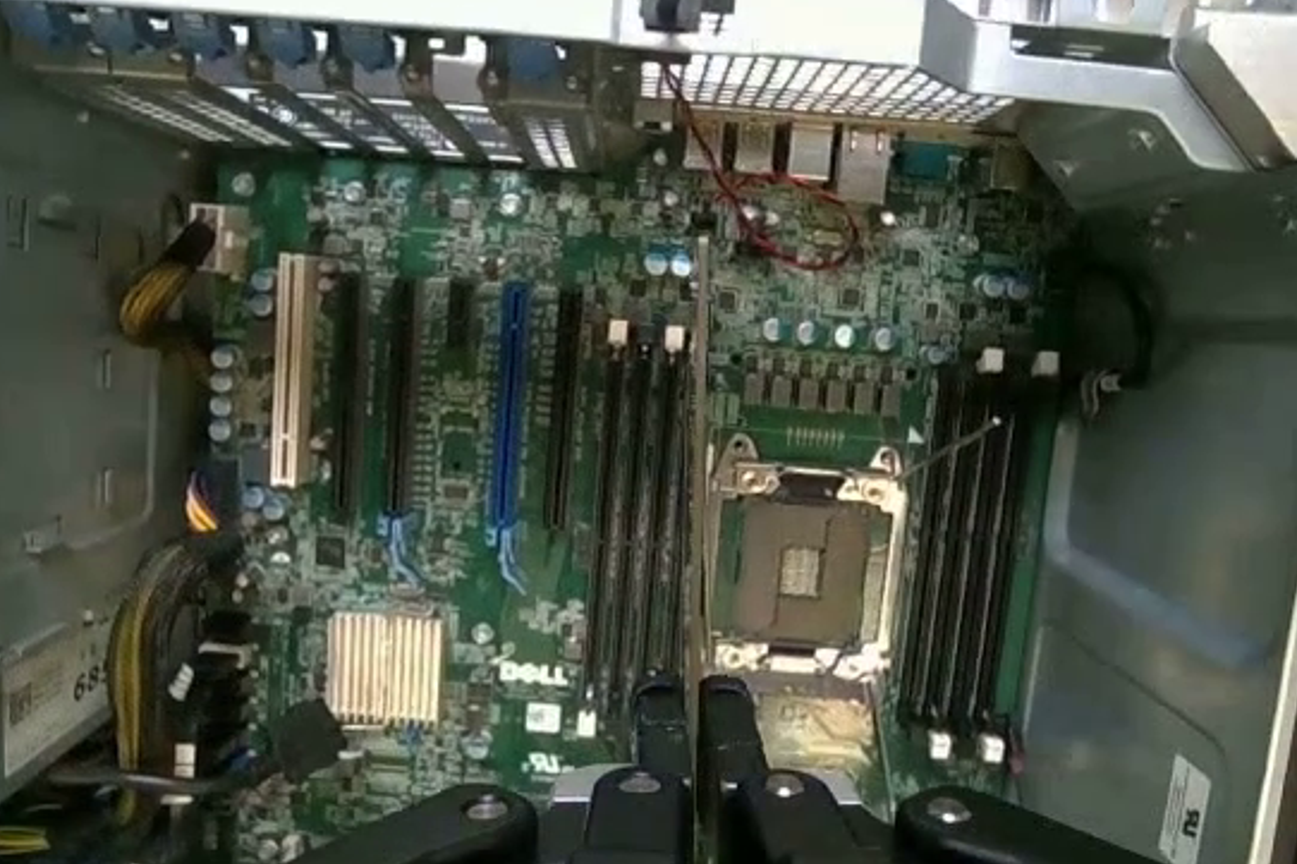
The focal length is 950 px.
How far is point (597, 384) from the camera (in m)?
0.357
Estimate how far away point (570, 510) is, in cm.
36.4
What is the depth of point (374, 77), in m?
0.243
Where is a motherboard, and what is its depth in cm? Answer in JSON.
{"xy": [486, 381], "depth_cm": 35.9}
